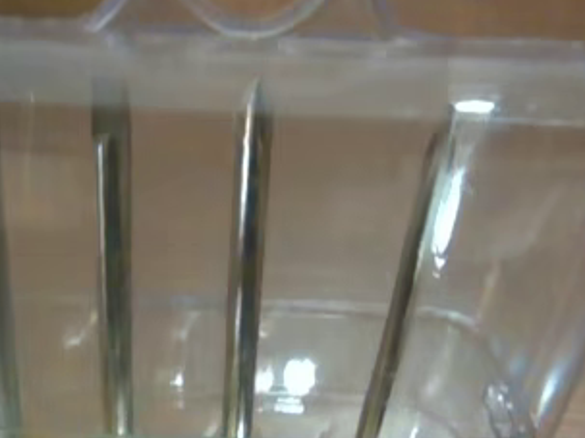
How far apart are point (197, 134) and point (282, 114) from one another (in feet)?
0.086

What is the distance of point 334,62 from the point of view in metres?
0.193

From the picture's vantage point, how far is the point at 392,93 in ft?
0.652

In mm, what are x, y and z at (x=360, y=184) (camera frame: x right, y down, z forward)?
(20, -11, 202)

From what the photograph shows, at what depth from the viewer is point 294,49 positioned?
0.625 ft

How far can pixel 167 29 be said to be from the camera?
18.3cm

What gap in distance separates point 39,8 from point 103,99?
0.102ft

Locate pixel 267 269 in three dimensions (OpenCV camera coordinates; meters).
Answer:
(-0.009, 0.016, 0.202)

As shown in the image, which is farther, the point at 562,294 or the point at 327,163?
the point at 562,294

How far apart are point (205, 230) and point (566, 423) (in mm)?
149

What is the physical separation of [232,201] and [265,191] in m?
0.011

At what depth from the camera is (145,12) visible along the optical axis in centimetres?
18.1

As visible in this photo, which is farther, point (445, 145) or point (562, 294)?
point (562, 294)

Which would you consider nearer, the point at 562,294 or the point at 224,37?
the point at 224,37

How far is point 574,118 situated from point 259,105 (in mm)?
98

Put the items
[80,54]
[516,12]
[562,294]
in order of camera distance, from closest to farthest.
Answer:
1. [80,54]
2. [516,12]
3. [562,294]

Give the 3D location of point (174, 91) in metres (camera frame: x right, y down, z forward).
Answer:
(-0.035, -0.038, 0.186)

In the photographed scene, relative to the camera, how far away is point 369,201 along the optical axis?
204mm

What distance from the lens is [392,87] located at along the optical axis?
19.8cm

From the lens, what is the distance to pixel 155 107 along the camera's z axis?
0.185 metres

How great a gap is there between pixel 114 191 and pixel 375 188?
0.081m

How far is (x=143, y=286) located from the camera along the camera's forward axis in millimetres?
195

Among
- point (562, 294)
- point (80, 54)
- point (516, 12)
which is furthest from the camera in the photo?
point (562, 294)
